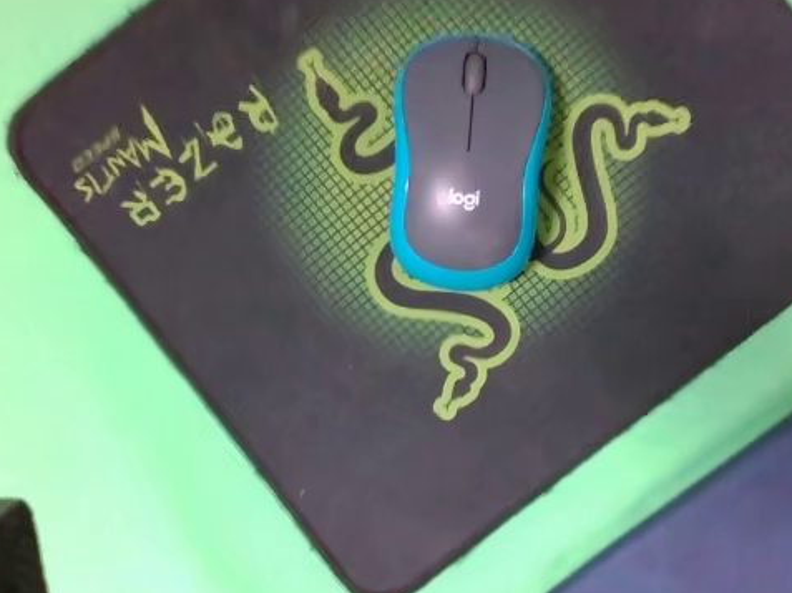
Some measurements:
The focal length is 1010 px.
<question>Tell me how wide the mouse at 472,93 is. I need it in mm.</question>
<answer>about 54 mm</answer>
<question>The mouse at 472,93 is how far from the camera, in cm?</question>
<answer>about 36.9 cm</answer>
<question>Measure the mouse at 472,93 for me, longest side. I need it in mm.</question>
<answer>about 95 mm</answer>
